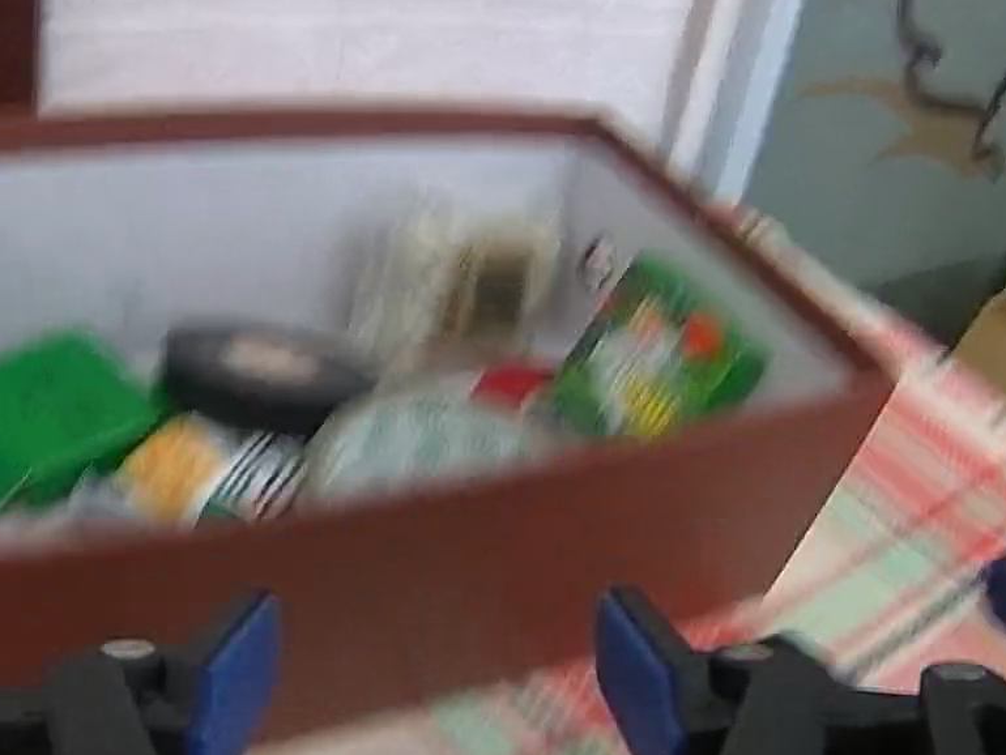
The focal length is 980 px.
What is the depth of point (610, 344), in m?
0.35
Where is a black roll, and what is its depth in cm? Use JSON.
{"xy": [263, 366], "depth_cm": 32.9}
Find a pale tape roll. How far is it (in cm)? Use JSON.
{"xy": [420, 422], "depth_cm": 31.0}
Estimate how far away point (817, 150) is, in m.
0.84
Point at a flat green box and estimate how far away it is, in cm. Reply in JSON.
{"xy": [43, 405], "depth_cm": 30.7}
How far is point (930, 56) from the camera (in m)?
0.88
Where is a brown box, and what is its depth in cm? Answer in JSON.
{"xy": [331, 579], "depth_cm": 20.2}
